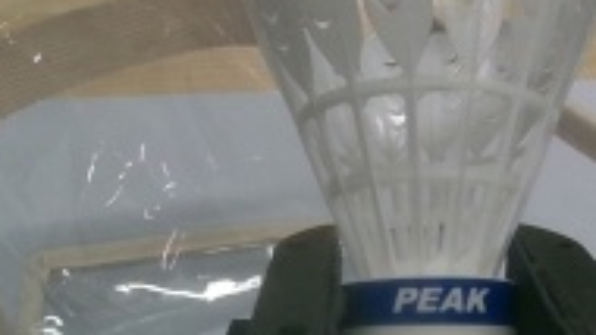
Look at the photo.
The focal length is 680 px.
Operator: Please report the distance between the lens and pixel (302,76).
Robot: I'd say 9.4cm.
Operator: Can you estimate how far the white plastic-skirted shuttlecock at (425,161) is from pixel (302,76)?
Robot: My estimate is 2.0cm.
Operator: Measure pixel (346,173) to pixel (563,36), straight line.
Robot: Close to 3.4cm.
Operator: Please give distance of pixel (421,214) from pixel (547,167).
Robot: It comes to 32.4cm.
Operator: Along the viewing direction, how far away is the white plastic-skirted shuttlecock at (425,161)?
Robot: The white plastic-skirted shuttlecock at (425,161) sits about 8.9cm away.
